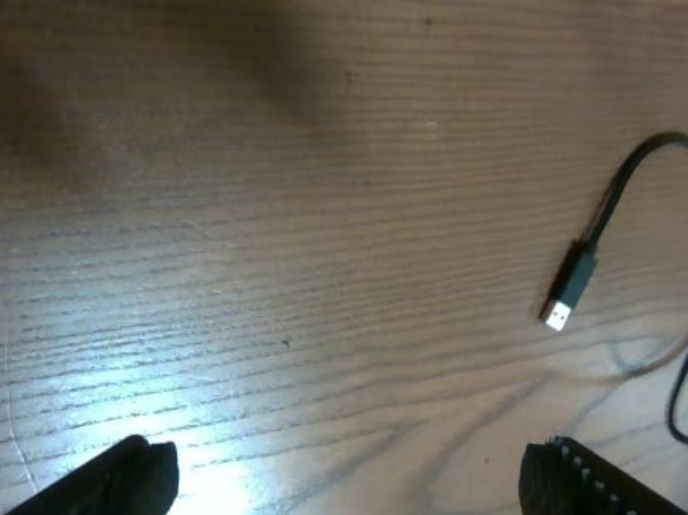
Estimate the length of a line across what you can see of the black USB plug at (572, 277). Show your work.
Actual span ≈ 4.4 cm
Edges: (548, 327), (588, 246)
Span in the image = √((588 - 548)² + (327 - 246)²) = 90 px
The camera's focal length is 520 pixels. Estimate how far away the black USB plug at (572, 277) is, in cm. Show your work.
Depth = focal length × actual span / span in the image = 520 × 4.4 / 90 = 25.4 cm
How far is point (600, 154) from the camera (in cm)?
24.7
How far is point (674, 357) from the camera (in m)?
0.322
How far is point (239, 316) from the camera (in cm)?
18.0
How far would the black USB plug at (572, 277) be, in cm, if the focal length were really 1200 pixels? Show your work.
Depth = focal length × actual span / span in the image = 1200 × 4.4 / 90 = 58.7 cm
